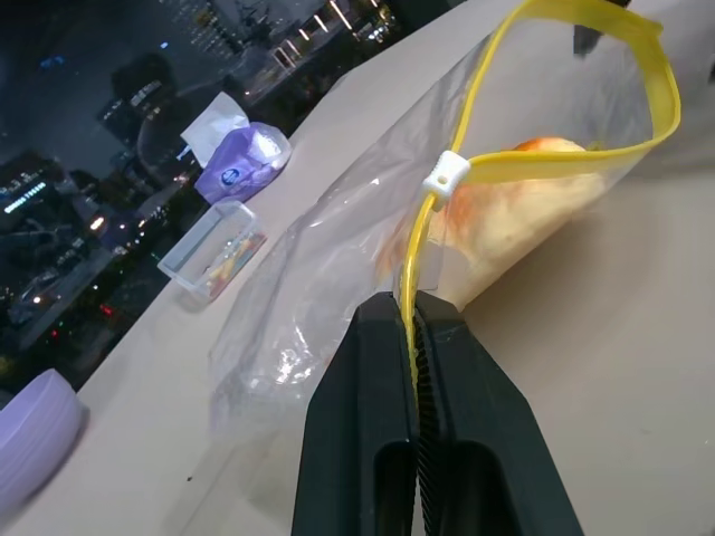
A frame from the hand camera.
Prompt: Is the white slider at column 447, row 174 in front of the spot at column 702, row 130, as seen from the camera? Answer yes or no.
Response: yes

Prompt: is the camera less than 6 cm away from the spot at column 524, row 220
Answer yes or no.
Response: no

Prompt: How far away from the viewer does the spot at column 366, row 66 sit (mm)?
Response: 848 mm

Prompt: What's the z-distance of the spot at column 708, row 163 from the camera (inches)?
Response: 6 in

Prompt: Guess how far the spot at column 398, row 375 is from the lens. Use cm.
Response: 7 cm

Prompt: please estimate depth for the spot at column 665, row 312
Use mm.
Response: 126 mm

